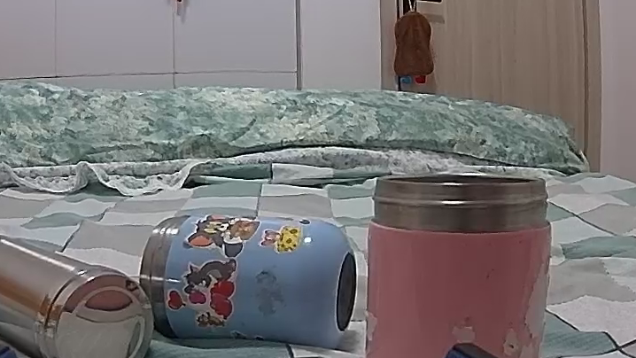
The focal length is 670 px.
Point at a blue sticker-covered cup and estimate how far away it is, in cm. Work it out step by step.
Location: (250, 283)
Opposite edges: (242, 340), (252, 215)
Size in pixels = √((252 - 242)² + (340 - 215)²) = 125 px
Actual size ≈ 7.3 cm
Depth = focal length · actual size / size in pixels = 670 · 7.3 / 125 = 39.1 cm
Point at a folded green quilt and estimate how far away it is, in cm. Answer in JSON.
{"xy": [148, 123], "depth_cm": 121.6}
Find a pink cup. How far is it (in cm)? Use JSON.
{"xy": [453, 314], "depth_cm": 25.2}
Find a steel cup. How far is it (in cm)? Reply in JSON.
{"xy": [55, 309], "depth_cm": 32.4}
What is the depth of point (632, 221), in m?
0.679
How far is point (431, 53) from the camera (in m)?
2.335
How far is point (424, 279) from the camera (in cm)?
25.9
